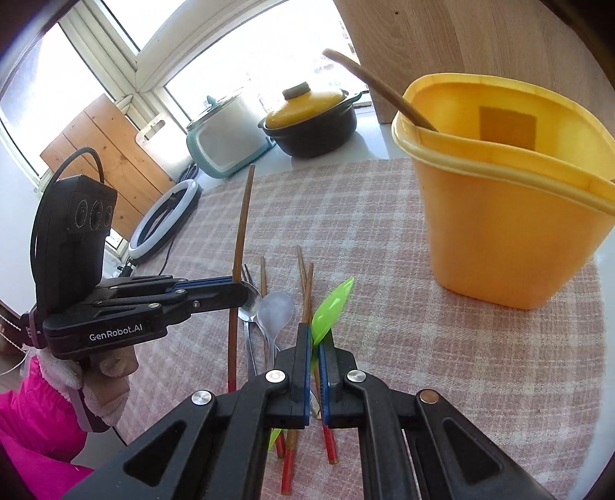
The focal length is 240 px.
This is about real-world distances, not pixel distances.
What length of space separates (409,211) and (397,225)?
0.023 meters

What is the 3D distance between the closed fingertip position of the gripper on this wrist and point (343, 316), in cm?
7.9

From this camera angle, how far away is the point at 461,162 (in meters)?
0.067

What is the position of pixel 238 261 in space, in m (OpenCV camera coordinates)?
(-0.054, -0.004, 0.177)

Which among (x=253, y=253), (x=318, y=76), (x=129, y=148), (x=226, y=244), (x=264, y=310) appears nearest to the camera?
(x=264, y=310)

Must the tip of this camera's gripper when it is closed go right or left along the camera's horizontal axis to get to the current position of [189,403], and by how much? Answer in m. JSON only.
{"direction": "left", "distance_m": 0.040}

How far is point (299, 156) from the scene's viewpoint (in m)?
0.381

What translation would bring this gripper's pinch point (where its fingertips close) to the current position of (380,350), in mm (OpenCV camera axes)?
(55, 30, 44)

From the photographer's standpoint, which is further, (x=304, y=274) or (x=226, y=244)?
(x=226, y=244)

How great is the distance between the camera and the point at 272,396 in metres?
0.071

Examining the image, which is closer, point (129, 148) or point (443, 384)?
point (443, 384)

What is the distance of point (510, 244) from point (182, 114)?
0.852 meters

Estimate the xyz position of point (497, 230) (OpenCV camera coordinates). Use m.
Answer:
(0.091, -0.017, 0.086)

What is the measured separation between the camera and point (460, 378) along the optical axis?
0.133m

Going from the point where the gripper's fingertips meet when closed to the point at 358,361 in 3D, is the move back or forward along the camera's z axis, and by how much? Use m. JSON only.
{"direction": "forward", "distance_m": 0.046}

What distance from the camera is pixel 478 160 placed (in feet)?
0.205

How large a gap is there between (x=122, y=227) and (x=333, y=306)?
0.678 metres

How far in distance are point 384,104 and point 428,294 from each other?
0.337 meters

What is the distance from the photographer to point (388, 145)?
314 millimetres

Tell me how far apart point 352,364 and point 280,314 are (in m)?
0.146

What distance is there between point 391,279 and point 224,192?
375 millimetres

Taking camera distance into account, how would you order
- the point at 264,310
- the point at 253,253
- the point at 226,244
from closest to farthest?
the point at 264,310 → the point at 253,253 → the point at 226,244

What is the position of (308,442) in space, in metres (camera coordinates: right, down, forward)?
(0.000, 0.141, 0.151)

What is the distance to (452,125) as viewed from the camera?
12.9 centimetres

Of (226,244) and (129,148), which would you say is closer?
(226,244)

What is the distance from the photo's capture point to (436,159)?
0.075 metres

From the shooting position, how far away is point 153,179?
22.15 inches
